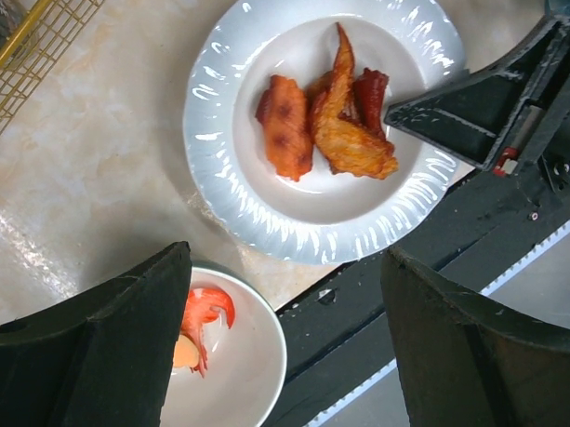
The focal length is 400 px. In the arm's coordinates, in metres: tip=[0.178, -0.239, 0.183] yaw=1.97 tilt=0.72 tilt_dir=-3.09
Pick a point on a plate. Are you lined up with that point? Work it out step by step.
Plate: pixel (323, 220)
Spot straight below the gripper: (224, 194)
Error right in the image ≈ 0.076 m
Error up in the image ≈ -0.025 m
Image right, in the arm's axes = (cos(yaw), sin(yaw)) = (cos(1.97), sin(1.97)) = (-0.389, 0.921)
Image up, in the arm's axes = (-sin(yaw), cos(yaw)) = (-0.921, -0.389)
Move = error right × image right + error up × image up = 0.076 × (-0.389, 0.921) + (-0.025) × (-0.921, -0.389) = (-0.007, 0.080) m
Goal = tip + move = (0.178, -0.239) + (-0.007, 0.080) = (0.171, -0.159) m
Length of the move = √((-0.007)² + 0.080²) = 0.080 m
Lined up (within 0.02 m)? 0.080 ≥ 0.02, so no
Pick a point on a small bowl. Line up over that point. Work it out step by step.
Small bowl: pixel (227, 399)
Spot straight below the gripper: (224, 194)
Error right in the image ≈ -0.002 m
Error up in the image ≈ -0.159 m
Image right, in the arm's axes = (cos(yaw), sin(yaw)) = (cos(1.97), sin(1.97)) = (-0.389, 0.921)
Image up, in the arm's axes = (-sin(yaw), cos(yaw)) = (-0.921, -0.389)
Move = error right × image right + error up × image up = -0.002 × (-0.389, 0.921) + (-0.159) × (-0.921, -0.389) = (0.147, 0.060) m
Goal = tip + move = (0.178, -0.239) + (0.147, 0.060) = (0.325, -0.179) m
Length of the move = √(0.147² + 0.060²) = 0.159 m
Lined up to begin with (within 0.02 m)? 0.159 ≥ 0.02, so no
